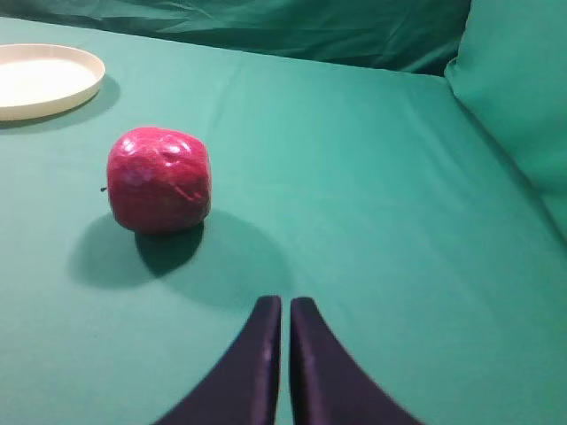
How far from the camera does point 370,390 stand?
0.08 meters

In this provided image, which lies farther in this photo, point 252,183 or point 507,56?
point 507,56

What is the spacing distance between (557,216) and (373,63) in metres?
0.41

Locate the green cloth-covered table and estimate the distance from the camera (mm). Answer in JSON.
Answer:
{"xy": [372, 204], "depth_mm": 401}

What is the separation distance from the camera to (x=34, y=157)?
1.346ft

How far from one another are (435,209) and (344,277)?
0.436 ft

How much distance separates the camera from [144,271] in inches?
12.30

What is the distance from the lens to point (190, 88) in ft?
1.84

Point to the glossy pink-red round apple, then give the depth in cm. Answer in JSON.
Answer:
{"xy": [158, 181], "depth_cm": 29.1}

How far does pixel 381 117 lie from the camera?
546 millimetres

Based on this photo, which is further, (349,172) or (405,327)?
(349,172)

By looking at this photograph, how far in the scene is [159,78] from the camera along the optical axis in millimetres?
574

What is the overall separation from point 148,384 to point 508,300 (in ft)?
0.83

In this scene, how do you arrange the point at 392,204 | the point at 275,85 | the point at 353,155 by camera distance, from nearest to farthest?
1. the point at 392,204
2. the point at 353,155
3. the point at 275,85

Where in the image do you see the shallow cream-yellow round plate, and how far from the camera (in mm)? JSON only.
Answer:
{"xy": [43, 81], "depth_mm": 528}

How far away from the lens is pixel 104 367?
25.4cm

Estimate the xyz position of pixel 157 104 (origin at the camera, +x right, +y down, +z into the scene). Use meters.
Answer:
(-0.138, -0.120, 0.514)

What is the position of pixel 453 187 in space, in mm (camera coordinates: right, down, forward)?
(174, -21, 436)

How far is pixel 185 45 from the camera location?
68.1cm

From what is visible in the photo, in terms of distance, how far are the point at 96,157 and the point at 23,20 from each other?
445mm
